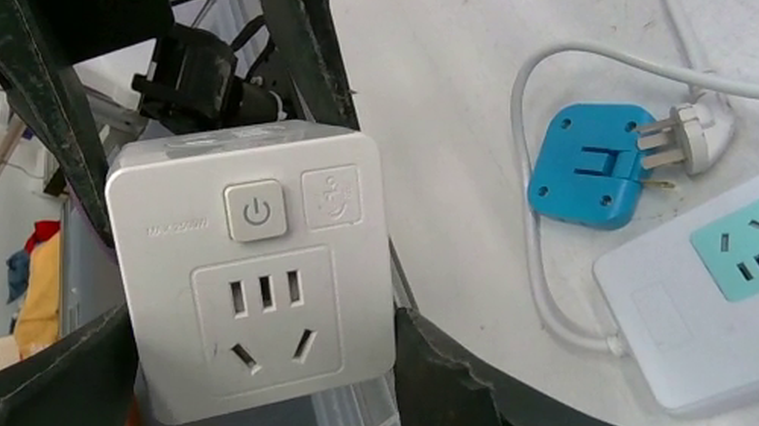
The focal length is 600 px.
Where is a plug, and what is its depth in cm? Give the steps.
Location: (694, 135)
Endpoints: (671, 109), (706, 169)
Size in pixels = √((706 - 671)² + (169 - 109)²) = 69 px
Actual size ≈ 3.3 cm
Distance = focal length × actual size / size in pixels = 600 × 3.3 / 69 = 28.7 cm
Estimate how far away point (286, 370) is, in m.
0.135
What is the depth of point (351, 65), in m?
0.524
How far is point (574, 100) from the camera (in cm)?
34.7
